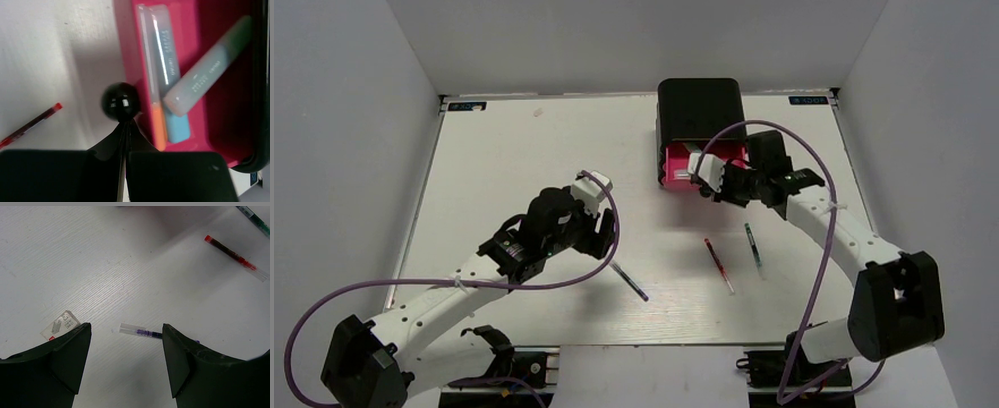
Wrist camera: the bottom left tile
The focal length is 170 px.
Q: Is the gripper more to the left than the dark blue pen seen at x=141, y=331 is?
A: Yes
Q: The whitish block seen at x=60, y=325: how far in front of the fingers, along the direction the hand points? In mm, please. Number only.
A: 62
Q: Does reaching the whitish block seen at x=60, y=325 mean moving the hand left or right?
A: left
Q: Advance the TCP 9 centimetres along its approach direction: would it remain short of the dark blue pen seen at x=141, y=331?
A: No
